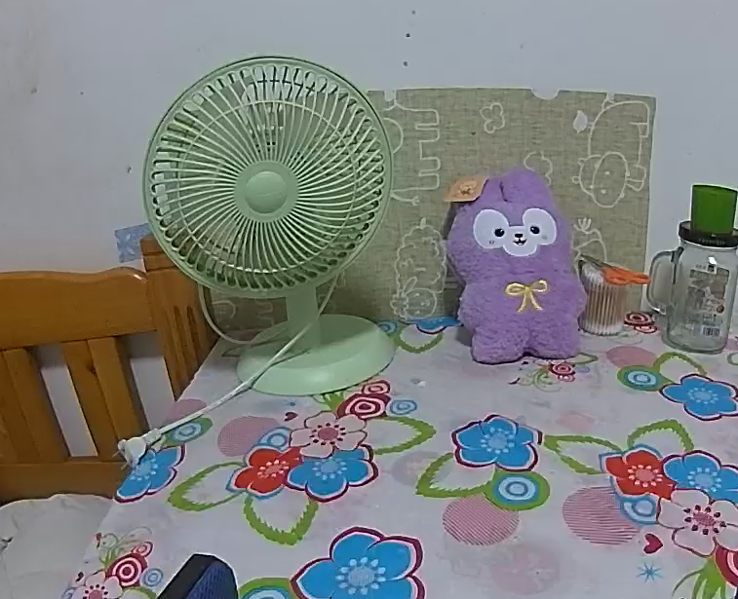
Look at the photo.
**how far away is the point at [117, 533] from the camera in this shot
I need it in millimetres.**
407 mm.

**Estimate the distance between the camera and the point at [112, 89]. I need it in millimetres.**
680 mm.

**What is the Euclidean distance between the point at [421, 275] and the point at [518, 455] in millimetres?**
326 mm.

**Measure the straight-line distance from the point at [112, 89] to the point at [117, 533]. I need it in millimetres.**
533 mm.

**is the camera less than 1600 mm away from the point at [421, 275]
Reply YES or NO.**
YES.

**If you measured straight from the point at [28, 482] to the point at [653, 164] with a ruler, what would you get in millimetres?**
1027 mm.

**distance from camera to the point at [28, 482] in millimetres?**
835 mm.

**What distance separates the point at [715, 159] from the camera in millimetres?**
660 mm.

